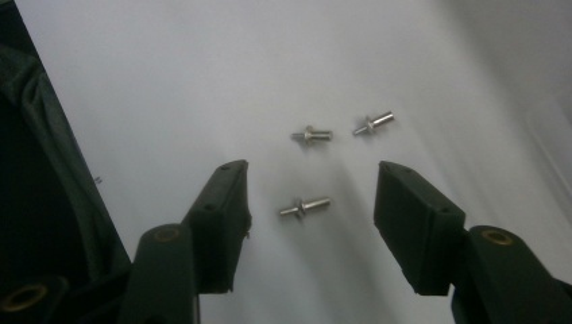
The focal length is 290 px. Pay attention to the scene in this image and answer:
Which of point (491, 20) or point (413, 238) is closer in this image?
point (413, 238)

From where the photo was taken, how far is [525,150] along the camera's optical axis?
0.129m

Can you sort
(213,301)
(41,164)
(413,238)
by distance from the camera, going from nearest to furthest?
(413,238)
(213,301)
(41,164)

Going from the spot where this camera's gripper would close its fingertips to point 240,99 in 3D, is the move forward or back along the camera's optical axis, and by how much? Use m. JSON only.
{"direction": "forward", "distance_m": 0.020}

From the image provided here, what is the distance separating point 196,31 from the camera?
136mm

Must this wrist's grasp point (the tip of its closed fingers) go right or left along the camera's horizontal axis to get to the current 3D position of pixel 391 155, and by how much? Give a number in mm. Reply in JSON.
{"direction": "right", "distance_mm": 38}

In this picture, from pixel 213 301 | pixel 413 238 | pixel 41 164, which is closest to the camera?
pixel 413 238

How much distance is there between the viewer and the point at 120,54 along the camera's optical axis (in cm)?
13.5

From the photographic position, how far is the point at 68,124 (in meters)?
0.133

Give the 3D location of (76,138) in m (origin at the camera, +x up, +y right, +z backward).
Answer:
(0.011, -0.094, -0.131)

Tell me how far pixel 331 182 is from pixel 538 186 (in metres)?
0.091

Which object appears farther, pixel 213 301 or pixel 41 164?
pixel 41 164

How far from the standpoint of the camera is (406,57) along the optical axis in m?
0.134

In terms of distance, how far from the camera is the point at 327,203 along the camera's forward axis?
12.6 centimetres

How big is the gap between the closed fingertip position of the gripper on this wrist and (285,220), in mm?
25

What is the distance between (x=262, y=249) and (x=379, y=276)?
0.167ft

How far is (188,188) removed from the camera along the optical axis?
12.8cm

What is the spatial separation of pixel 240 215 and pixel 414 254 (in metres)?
0.050

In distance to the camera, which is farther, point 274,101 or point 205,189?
point 274,101

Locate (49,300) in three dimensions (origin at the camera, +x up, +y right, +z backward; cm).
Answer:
(-2.5, -4.2, -5.2)

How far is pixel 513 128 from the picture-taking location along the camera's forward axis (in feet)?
0.427

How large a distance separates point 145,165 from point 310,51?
3.56 inches

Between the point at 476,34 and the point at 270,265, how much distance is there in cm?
14.1

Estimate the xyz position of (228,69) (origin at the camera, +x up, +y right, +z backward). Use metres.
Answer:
(0.042, -0.026, -0.134)

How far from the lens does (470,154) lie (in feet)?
0.423

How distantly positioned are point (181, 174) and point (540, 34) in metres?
0.176

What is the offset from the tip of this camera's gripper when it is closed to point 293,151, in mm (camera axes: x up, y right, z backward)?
(11, -5, -17)
